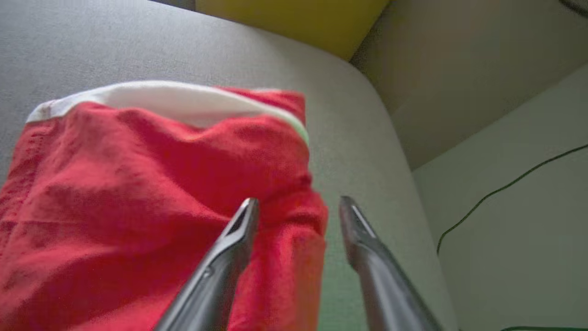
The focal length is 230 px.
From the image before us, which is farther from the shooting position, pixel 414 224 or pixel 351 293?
pixel 414 224

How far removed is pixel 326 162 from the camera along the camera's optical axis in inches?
10.58

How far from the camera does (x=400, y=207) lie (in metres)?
0.287

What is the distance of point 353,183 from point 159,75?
24.9 cm

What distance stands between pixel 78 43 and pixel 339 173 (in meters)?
0.321

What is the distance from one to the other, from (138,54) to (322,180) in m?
0.253

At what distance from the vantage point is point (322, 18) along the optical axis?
372 mm

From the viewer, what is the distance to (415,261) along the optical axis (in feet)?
0.827

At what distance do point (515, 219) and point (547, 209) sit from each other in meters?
0.058

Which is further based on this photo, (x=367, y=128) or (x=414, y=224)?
(x=367, y=128)

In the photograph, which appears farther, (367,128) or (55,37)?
(367,128)

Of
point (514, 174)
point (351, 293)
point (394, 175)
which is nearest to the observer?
point (351, 293)

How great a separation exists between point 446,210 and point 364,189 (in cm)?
47.2

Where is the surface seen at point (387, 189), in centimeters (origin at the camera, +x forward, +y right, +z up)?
(29.3, 12.1, -0.8)

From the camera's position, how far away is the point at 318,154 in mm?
270

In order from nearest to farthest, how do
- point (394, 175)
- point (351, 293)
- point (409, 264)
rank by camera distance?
point (351, 293) < point (409, 264) < point (394, 175)

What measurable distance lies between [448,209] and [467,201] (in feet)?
0.181

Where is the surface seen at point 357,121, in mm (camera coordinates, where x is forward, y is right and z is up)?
(346, 97, 96)

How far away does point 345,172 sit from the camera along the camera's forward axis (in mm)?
275

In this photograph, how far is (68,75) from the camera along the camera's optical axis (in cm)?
20.4

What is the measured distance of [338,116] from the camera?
0.332 metres

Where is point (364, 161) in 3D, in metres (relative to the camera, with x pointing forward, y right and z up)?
(0.302, 0.094, 0.030)

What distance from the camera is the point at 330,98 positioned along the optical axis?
351mm
